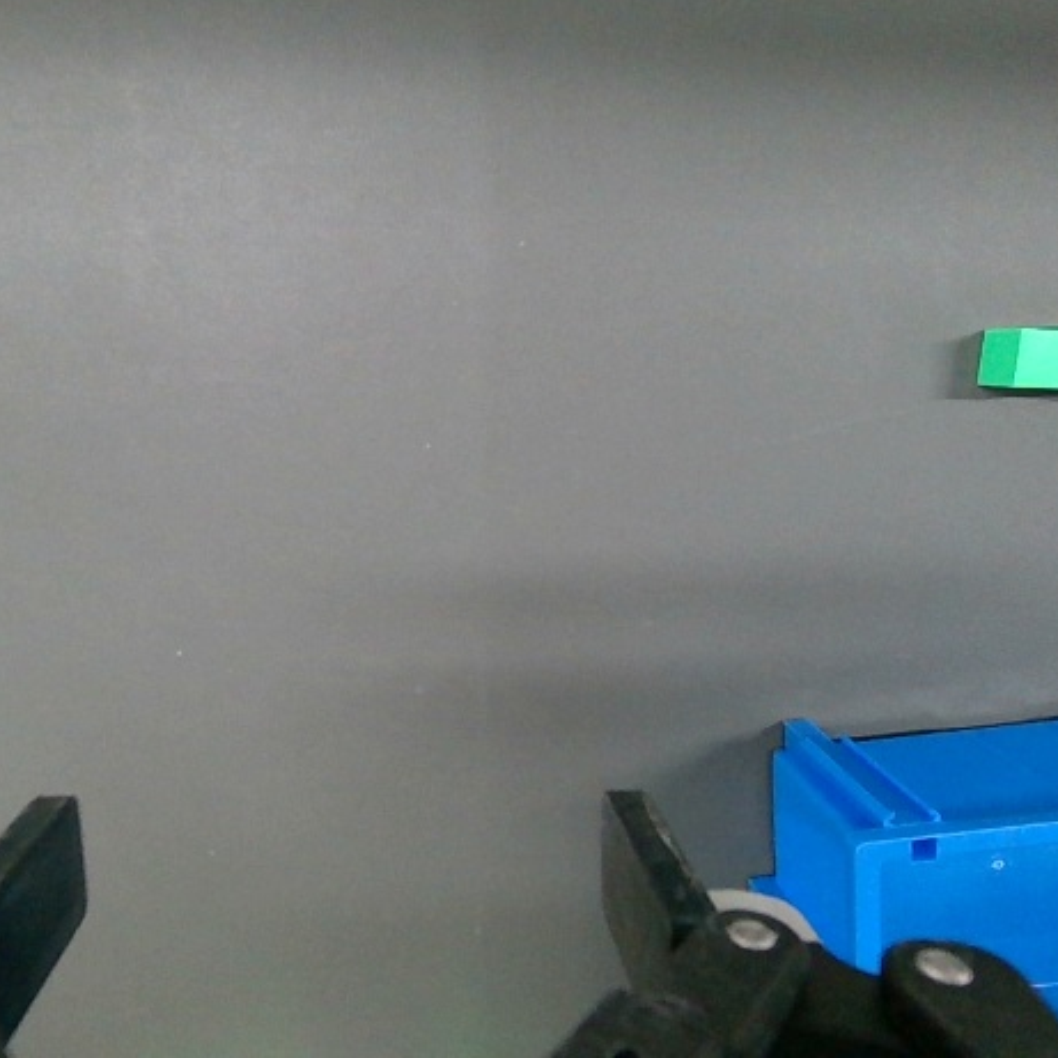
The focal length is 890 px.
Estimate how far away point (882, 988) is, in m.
0.100
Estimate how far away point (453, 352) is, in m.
0.554
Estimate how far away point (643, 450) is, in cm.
56.7
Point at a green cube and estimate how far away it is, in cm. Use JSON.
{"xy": [1020, 356], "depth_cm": 53.9}
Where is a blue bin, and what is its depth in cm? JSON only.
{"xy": [983, 838], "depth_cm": 46.5}
